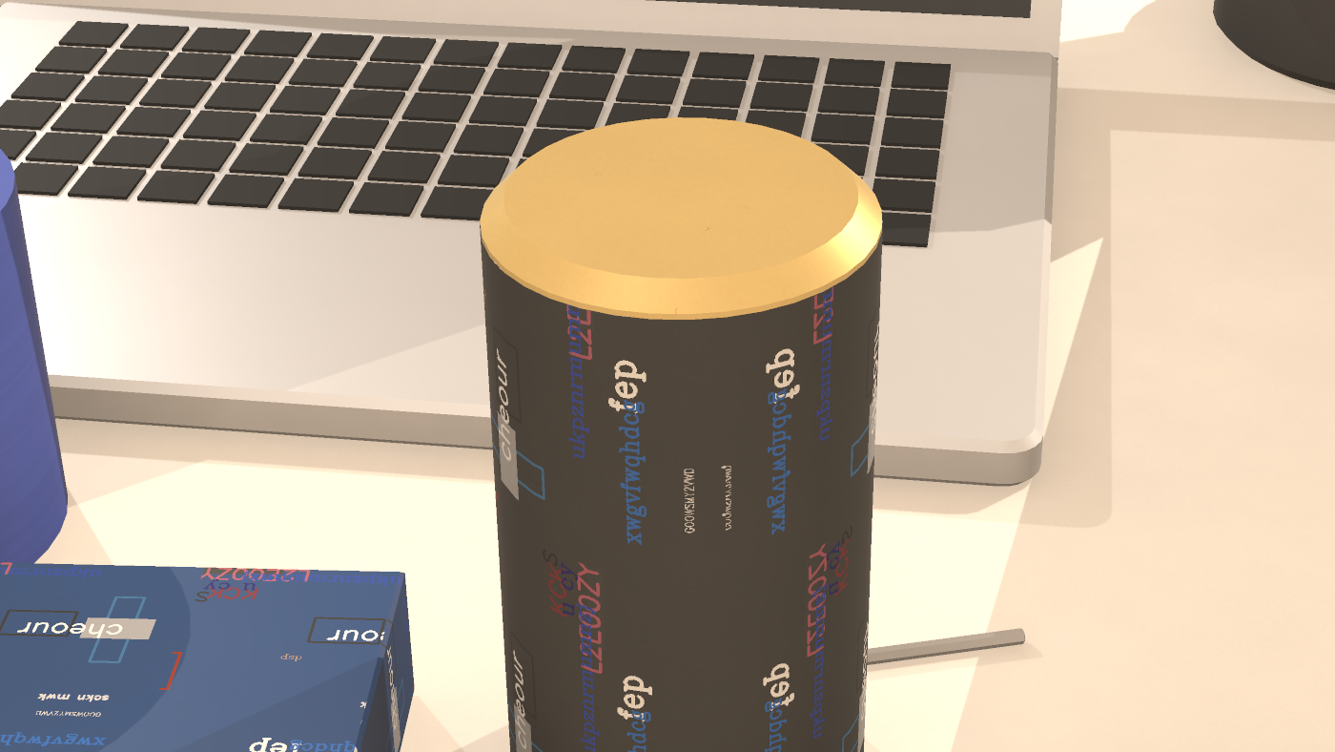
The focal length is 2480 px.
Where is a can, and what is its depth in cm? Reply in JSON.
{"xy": [684, 438], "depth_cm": 39.1}
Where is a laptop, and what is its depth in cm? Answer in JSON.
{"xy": [379, 144], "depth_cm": 67.6}
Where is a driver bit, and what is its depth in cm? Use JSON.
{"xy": [945, 646], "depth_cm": 49.7}
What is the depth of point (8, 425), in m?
0.51
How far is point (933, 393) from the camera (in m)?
0.56
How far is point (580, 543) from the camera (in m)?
0.41
